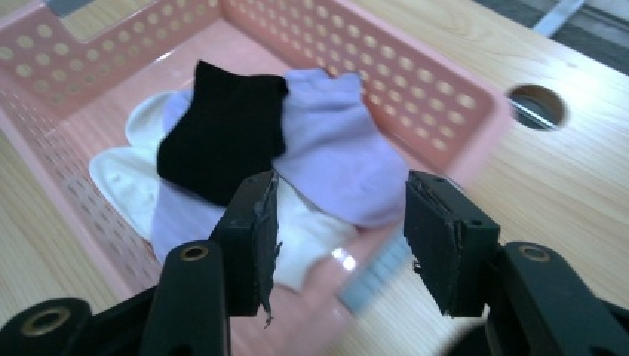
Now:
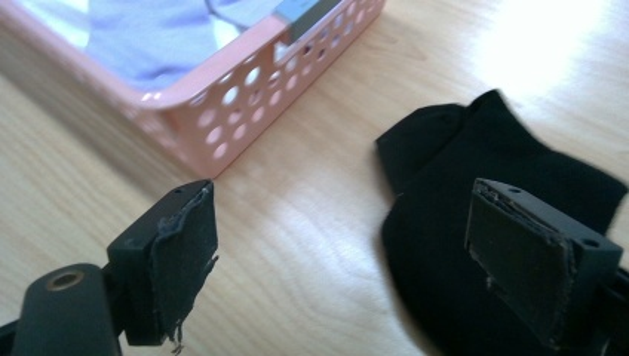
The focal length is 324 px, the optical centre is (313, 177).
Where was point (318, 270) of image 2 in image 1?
out of view
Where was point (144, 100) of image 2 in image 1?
out of view
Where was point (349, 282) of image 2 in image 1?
out of view
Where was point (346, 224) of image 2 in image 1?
out of view
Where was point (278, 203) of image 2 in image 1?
out of view
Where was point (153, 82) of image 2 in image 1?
hidden
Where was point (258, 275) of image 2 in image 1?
out of view
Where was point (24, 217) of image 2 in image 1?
out of view
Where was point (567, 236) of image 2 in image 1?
on the gripper
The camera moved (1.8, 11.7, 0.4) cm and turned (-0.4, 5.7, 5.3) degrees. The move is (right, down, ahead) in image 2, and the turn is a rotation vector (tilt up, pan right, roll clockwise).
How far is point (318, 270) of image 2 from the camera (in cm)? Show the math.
In image 1: out of view, so can't triangulate
Depth by eye ~ 17.0 cm
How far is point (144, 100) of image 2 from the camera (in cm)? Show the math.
In image 1: out of view, so can't triangulate
Depth by eye ~ 11.2 cm
